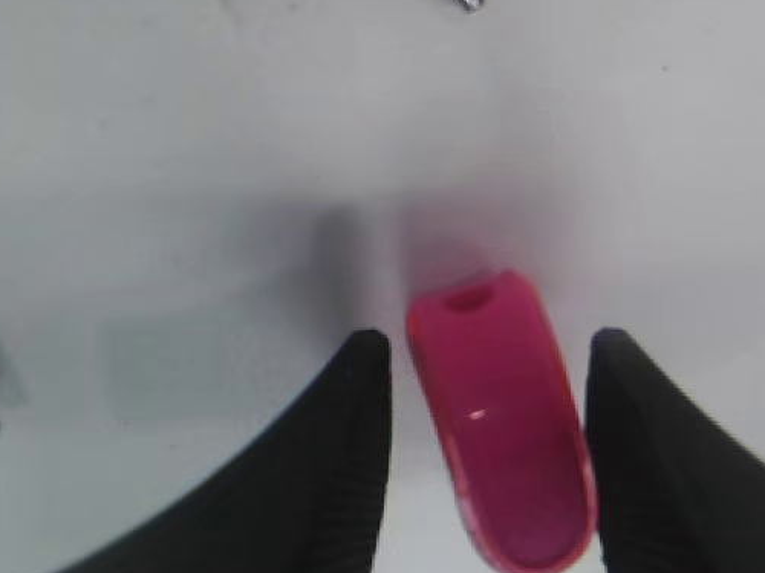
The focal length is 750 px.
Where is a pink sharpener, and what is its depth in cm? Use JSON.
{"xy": [484, 349], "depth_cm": 10.3}
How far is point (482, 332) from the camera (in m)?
0.105
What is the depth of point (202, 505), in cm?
7.3
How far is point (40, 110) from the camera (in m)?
0.102
